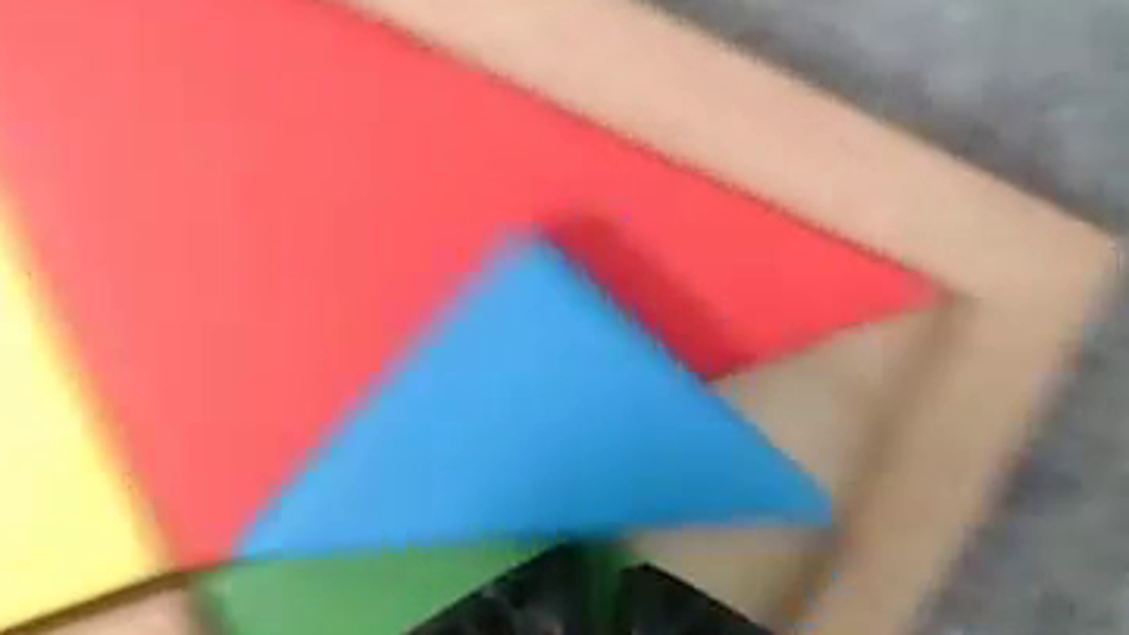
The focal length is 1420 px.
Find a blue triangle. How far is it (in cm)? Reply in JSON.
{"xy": [526, 420], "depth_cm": 12.3}
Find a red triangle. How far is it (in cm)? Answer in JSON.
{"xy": [276, 154], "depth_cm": 11.9}
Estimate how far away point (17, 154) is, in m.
0.117
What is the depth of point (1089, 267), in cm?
12.4
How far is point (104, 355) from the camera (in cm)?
12.2
